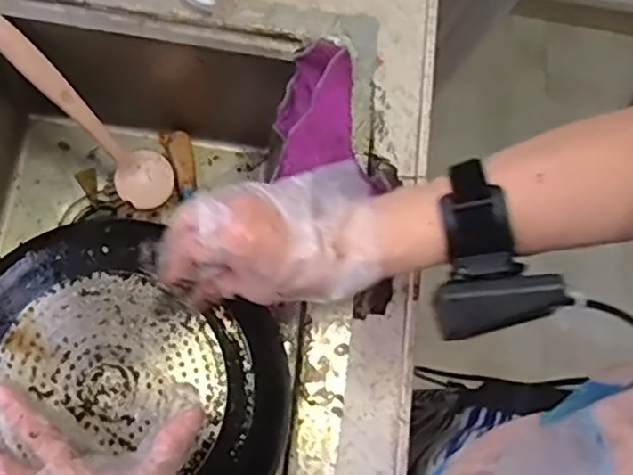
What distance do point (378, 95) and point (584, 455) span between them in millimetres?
374

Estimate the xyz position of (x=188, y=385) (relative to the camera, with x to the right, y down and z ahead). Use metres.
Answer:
(-0.087, 0.100, 0.433)

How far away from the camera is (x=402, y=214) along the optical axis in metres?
0.405

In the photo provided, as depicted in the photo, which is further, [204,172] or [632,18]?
[632,18]

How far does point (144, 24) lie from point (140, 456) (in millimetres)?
382

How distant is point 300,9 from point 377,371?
336 mm

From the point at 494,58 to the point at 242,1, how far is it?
131.6 cm

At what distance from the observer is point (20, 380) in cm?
41.1

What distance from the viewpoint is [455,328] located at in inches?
16.79

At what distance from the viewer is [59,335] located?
426 mm

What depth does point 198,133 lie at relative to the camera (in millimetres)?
742

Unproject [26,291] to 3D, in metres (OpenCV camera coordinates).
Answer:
(-0.205, 0.039, 0.433)

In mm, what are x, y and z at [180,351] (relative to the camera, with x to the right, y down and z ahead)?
(-94, 79, 440)

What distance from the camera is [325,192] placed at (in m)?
0.427

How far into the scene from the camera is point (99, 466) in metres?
0.383

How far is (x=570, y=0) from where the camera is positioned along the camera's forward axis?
1742 millimetres

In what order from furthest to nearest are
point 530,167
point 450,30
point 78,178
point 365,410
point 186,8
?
point 450,30 > point 78,178 > point 186,8 > point 365,410 > point 530,167

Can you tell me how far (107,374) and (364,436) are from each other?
7.98 inches

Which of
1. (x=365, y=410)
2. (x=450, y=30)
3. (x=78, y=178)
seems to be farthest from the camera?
(x=450, y=30)

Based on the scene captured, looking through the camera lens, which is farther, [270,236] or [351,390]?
[351,390]

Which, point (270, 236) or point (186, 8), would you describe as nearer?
point (270, 236)

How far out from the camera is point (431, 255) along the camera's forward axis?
402 millimetres

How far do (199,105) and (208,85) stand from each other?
3.6cm
